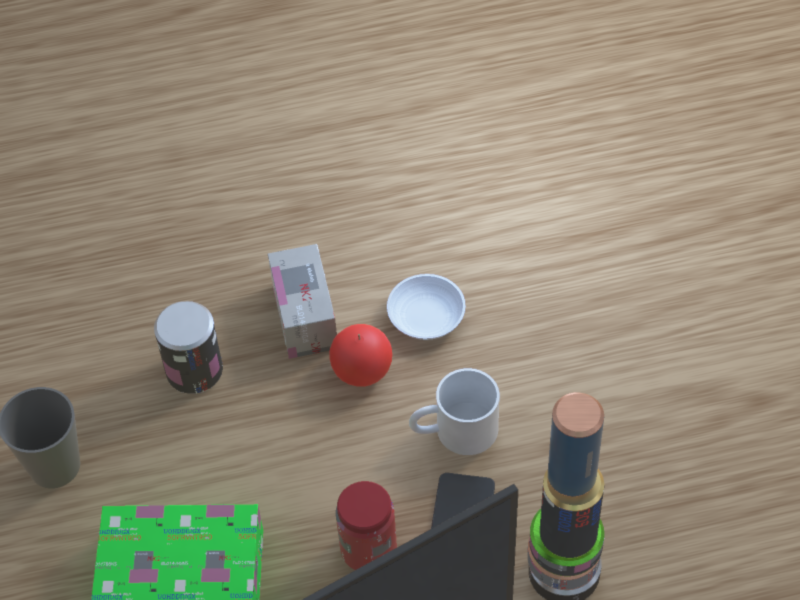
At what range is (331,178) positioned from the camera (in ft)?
7.834

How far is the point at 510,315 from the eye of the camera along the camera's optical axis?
224.5 centimetres

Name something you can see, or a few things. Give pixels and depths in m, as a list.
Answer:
- can [575,444]: 1.737 m
- box [302,300]: 2.182 m

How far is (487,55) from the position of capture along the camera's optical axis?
2512 mm

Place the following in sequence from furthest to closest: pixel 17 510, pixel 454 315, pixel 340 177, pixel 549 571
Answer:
1. pixel 340 177
2. pixel 454 315
3. pixel 17 510
4. pixel 549 571

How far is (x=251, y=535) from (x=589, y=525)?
1.324ft

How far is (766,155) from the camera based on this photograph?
7.830 feet

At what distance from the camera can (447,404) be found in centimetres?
214.9

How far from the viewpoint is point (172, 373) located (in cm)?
215.7

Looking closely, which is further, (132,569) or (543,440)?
(543,440)

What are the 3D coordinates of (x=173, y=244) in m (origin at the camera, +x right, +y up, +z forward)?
(-0.310, 0.076, 2.330)

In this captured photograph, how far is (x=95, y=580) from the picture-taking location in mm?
1969

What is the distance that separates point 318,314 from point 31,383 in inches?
15.20

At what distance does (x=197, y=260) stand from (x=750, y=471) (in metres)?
0.784

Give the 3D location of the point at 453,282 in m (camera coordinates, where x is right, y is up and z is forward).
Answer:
(0.071, 0.023, 2.278)

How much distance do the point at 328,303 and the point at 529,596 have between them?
0.454m

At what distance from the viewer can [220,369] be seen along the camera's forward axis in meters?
2.190

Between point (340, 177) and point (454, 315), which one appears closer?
point (454, 315)
